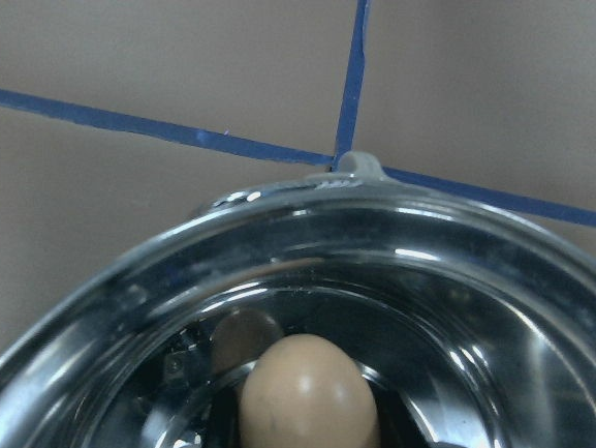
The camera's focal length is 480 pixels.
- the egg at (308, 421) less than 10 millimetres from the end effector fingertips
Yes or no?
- no
